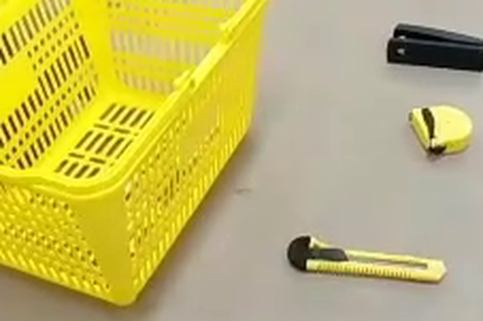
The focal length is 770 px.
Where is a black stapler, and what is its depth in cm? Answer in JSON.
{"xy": [413, 45], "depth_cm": 87.7}
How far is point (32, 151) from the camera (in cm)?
81.0
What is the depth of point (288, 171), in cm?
79.1
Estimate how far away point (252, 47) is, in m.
0.721
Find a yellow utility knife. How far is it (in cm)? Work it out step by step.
Location: (311, 258)
Edge pixels: (288, 252), (446, 269)
Apparent span = sqrt((446 - 288)**2 + (269 - 252)**2) = 159 px
True span ~ 14.7 cm
Distance from the camera = focal length * true span / apparent span = 770 * 14.7 / 159 = 71.2 cm
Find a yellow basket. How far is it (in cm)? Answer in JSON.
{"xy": [69, 130], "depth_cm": 84.7}
